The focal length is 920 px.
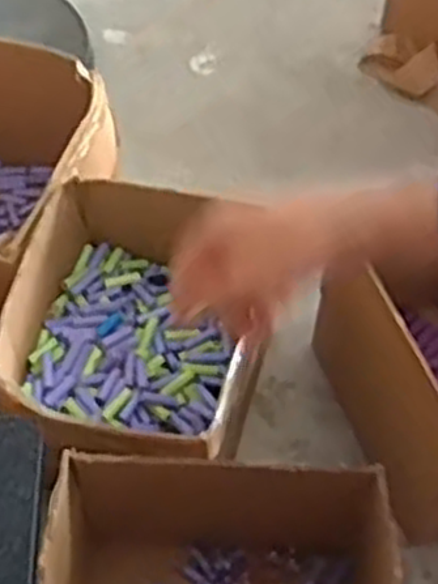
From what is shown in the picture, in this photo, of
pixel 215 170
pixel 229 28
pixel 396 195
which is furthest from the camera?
pixel 229 28

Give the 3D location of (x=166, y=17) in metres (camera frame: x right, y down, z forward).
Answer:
(-0.113, -0.570, 1.999)

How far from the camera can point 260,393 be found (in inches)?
54.64

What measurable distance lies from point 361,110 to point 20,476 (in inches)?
55.93

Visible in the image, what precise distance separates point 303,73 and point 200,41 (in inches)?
11.15

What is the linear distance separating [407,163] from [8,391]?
998 millimetres

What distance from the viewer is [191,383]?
126.4 centimetres

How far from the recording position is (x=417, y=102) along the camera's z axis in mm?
1765

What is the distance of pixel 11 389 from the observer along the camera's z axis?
1.076 meters

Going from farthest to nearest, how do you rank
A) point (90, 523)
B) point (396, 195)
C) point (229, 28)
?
point (229, 28) > point (90, 523) > point (396, 195)

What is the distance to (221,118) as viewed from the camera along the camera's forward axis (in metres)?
1.751

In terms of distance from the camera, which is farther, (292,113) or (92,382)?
(292,113)

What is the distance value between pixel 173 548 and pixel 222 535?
0.071m

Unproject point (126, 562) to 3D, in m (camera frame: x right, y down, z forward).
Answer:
(-0.123, 0.360, 1.193)

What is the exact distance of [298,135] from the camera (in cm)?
176.2

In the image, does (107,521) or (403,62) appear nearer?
(107,521)

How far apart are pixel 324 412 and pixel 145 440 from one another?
0.397 meters

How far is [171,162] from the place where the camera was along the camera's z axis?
172.5 centimetres

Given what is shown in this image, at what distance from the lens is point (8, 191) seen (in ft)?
5.302

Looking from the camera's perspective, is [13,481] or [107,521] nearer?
[13,481]

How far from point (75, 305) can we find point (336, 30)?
825mm

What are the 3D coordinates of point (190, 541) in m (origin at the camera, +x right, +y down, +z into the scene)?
(-0.038, 0.335, 1.212)

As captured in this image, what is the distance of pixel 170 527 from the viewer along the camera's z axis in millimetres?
1195
